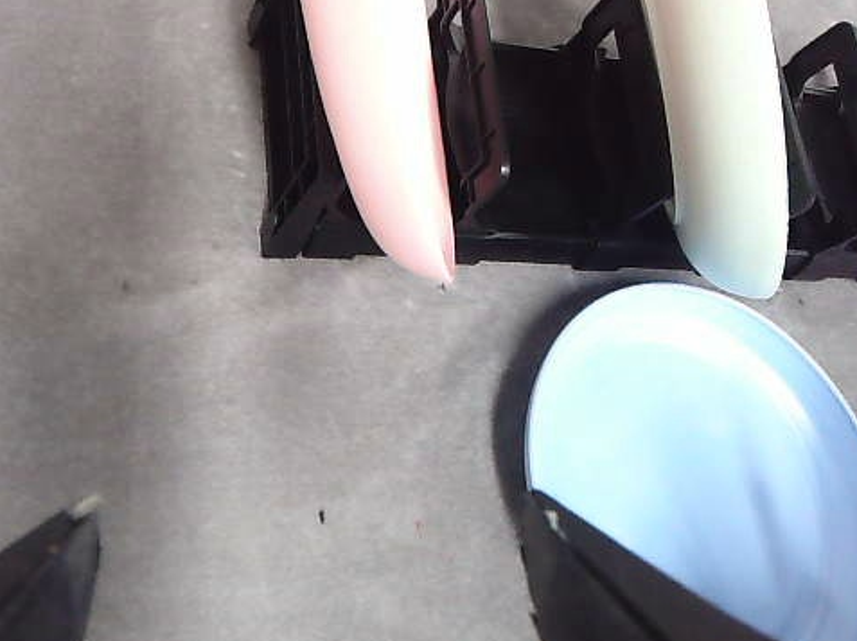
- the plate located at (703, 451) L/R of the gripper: right
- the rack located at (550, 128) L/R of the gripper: right
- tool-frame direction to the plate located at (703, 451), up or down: down
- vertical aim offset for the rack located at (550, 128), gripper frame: up: 2 cm
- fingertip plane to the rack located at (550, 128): 32 cm
